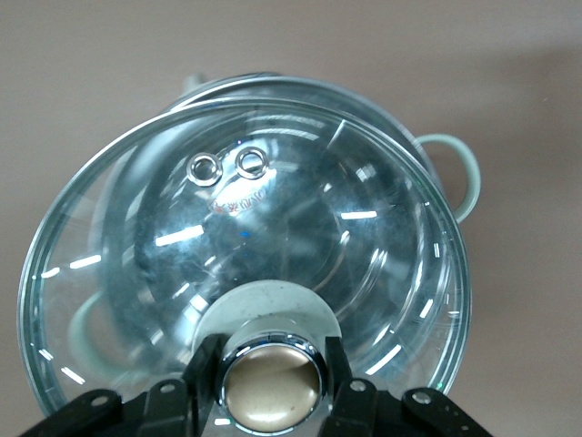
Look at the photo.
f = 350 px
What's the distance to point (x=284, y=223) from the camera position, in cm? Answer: 20.8 cm.
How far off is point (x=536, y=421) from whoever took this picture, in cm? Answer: 43.7 cm.
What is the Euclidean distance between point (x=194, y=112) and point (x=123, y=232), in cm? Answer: 7.9 cm.
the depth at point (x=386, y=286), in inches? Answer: 8.5 in.
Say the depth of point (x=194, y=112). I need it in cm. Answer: 17.3 cm.
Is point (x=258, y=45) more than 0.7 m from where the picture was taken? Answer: No.
